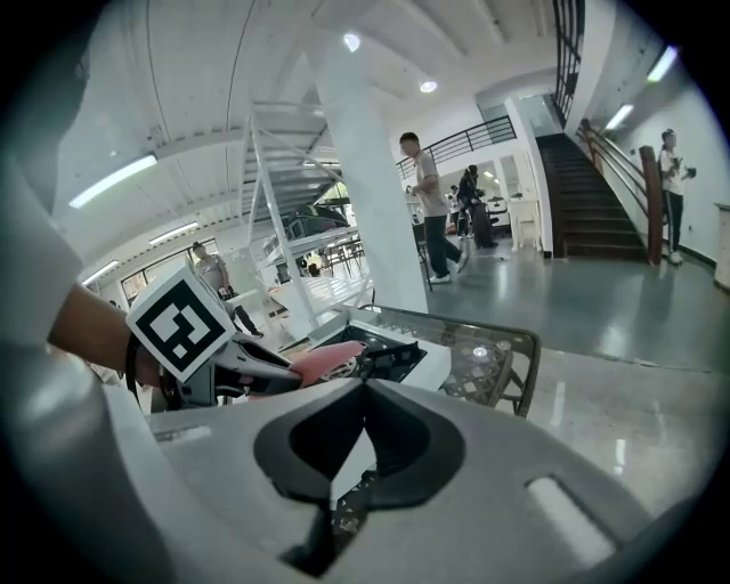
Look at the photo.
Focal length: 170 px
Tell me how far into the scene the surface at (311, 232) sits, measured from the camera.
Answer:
97.6 centimetres or so.
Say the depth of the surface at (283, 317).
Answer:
Somewhere near 275.1 centimetres.
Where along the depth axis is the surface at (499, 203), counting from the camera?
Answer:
The depth is 365.5 centimetres.
